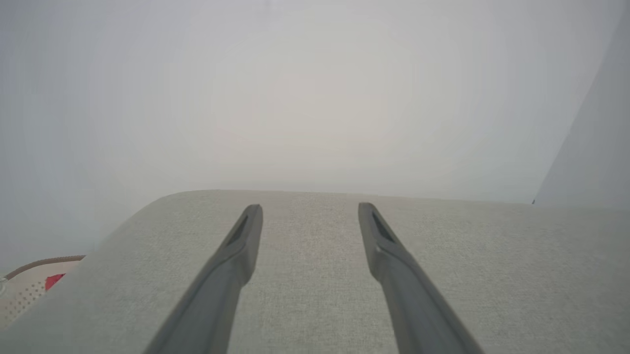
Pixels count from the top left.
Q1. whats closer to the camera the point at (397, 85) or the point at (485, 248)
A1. The point at (485, 248).

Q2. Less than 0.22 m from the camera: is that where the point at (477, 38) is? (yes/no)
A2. No.

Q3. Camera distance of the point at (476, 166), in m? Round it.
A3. 0.65 m.

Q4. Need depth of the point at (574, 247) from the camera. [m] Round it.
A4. 0.33 m.

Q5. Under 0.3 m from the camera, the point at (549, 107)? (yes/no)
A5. No.

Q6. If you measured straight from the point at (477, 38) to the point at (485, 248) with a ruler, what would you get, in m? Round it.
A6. 0.45 m.

